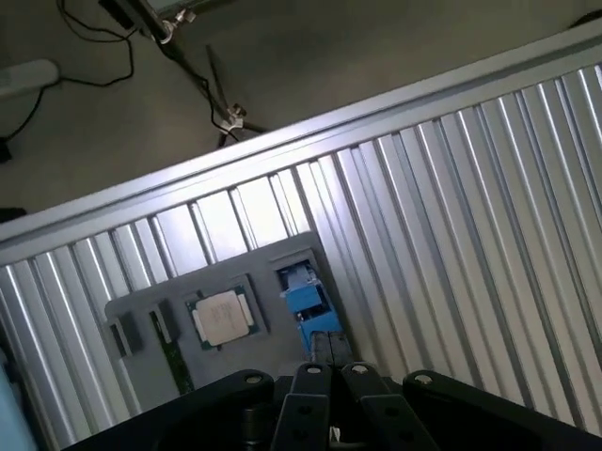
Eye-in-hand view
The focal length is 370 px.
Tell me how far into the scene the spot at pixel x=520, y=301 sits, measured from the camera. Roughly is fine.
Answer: About 35 cm.
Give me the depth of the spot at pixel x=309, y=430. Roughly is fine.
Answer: It's about 8 cm away.
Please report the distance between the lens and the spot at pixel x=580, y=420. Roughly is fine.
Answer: Somewhere near 35 cm.
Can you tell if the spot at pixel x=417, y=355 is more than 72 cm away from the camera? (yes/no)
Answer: No.
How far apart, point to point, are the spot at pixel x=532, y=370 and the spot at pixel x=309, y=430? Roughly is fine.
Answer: 36 cm
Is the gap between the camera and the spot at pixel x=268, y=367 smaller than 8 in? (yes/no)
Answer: No.
